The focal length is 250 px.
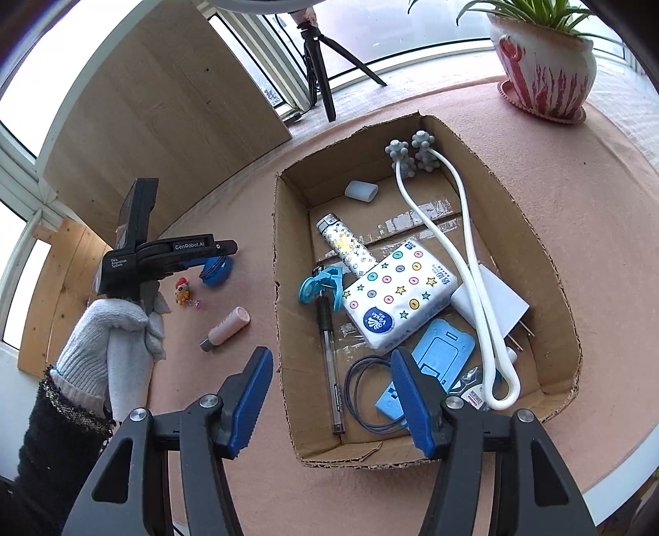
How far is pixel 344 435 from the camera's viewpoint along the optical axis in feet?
0.539

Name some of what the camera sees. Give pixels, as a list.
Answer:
- gold-trimmed black fuzzy sleeve (54, 445)
- white knit glove (109, 330)

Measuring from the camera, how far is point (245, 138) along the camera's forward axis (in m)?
0.383

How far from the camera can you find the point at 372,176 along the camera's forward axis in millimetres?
248

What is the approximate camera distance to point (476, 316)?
130 millimetres

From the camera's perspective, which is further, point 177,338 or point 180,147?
point 180,147

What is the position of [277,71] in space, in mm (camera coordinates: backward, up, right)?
(-346, 403, -99)

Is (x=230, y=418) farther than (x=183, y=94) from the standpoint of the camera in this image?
No

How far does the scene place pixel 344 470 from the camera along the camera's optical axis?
0.159m

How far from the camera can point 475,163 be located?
0.149 m

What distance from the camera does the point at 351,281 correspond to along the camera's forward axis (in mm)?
217

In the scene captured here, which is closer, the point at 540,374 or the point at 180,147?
the point at 540,374

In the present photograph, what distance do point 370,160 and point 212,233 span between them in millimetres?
270

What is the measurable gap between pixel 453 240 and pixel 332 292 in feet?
0.371

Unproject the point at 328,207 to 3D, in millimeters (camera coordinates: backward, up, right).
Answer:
(-266, 84, -1)

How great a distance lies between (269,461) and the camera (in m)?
0.185

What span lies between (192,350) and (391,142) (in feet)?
1.074

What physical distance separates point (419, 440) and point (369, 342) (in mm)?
96
